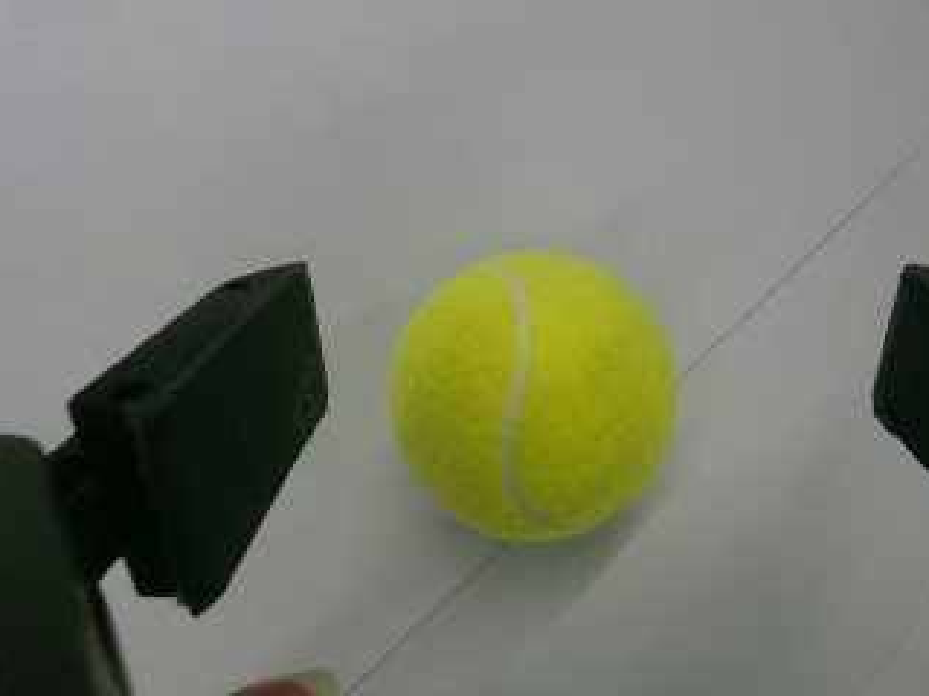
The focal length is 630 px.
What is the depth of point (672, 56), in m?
0.230
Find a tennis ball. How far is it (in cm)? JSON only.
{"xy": [532, 392], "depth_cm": 12.0}
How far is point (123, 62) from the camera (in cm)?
21.0
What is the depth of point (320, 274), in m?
0.190
